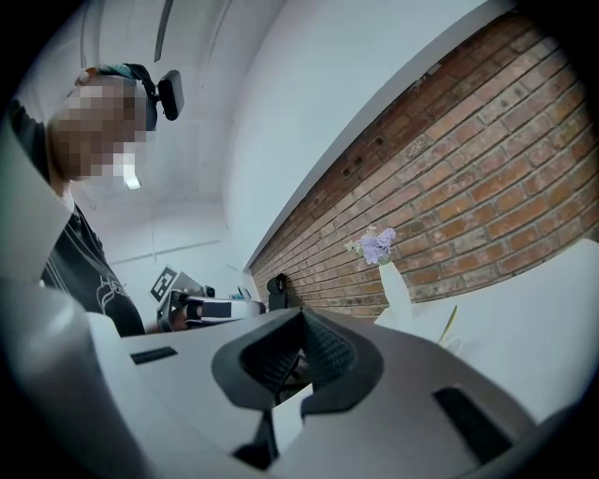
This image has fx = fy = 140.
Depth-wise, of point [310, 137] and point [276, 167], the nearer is point [310, 137].
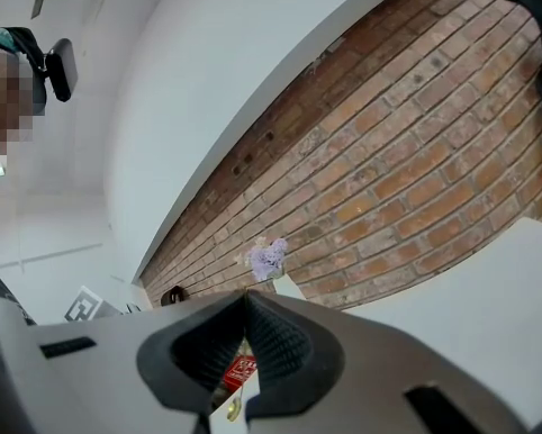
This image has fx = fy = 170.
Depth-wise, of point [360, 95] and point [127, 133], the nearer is point [360, 95].
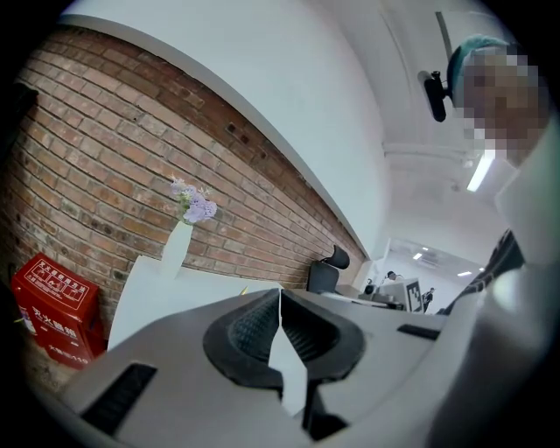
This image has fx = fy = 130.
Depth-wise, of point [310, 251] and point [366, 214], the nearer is point [310, 251].
